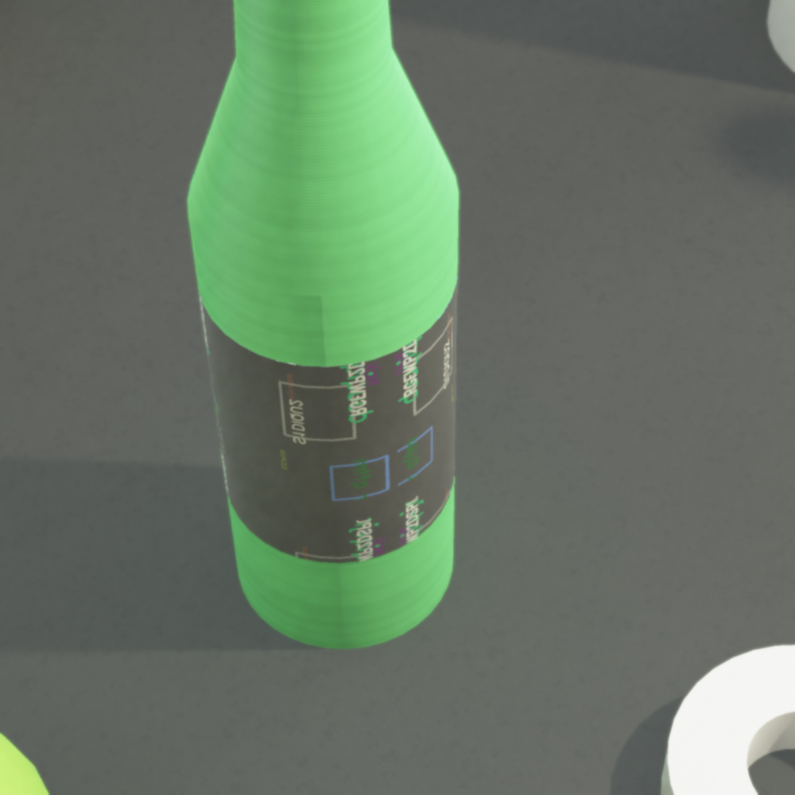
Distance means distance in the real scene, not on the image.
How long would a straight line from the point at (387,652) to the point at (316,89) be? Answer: approx. 18 cm
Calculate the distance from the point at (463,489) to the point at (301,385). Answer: approx. 13 cm
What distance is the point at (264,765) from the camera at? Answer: approx. 47 cm
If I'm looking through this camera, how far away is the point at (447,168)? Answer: approx. 41 cm
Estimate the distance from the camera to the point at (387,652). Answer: approx. 49 cm
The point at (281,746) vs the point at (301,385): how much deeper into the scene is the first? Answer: approx. 6 cm
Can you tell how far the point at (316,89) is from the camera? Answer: approx. 37 cm
